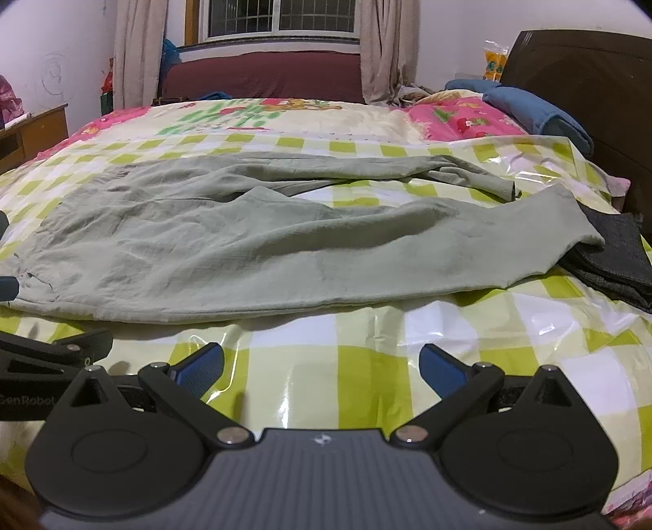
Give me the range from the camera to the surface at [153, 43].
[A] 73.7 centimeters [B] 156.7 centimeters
[B]

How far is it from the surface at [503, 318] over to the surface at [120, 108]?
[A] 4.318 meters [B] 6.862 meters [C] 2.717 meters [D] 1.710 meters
[C]

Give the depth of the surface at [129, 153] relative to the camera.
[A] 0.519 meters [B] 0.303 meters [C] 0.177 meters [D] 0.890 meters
[A]

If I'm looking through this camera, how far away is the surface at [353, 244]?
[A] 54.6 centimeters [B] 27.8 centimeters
[B]

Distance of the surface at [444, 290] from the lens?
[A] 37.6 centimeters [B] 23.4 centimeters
[B]

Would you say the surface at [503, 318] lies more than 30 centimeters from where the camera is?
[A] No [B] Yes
[A]

